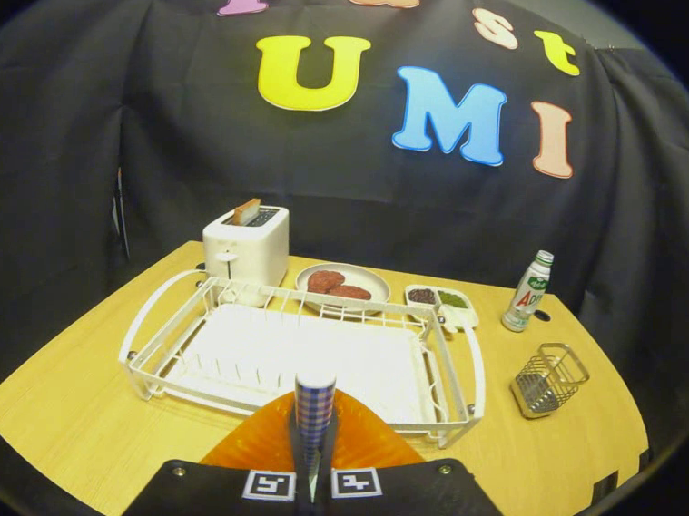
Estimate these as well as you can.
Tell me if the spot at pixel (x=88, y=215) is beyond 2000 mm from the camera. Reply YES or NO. NO.
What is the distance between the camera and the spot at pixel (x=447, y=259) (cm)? 92.6 cm or so.
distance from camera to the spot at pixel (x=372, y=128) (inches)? The depth is 30.5 in.
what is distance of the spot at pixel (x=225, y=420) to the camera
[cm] It's about 29.1 cm away.
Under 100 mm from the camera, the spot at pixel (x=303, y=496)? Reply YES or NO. YES.
